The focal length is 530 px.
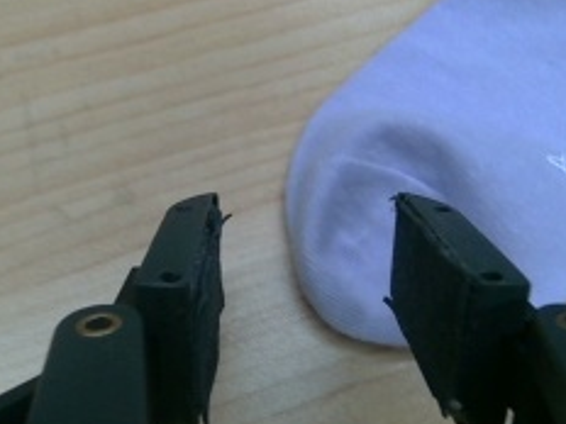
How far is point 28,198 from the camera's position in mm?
132

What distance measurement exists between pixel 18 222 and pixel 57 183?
1.4 centimetres

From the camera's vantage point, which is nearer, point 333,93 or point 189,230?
point 189,230

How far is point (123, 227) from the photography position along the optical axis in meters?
0.131

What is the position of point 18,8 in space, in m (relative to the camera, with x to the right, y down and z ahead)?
(-0.082, -0.063, 0.158)

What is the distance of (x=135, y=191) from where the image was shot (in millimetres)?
135

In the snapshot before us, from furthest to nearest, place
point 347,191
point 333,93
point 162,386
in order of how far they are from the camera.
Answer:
point 333,93
point 347,191
point 162,386

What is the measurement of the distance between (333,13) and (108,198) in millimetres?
90

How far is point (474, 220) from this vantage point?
5.20 inches

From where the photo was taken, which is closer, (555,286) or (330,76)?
(555,286)

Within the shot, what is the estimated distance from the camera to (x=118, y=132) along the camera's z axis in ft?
0.466

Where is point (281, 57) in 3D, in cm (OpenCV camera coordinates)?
(-0.1, -4.6, 15.7)

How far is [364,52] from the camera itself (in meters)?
0.160

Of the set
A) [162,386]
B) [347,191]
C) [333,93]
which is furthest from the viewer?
[333,93]

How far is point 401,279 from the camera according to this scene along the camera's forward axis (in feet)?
0.316

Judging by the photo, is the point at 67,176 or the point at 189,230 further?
the point at 67,176

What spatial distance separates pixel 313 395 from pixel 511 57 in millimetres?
115

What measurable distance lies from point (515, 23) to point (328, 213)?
94 mm

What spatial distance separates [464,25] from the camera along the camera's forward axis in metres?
0.164

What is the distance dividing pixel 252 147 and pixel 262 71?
0.086 ft

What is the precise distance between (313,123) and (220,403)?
0.076 meters

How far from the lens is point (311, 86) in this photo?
0.153 metres

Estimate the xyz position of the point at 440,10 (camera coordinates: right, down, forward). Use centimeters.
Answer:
(4.8, -6.2, 16.6)
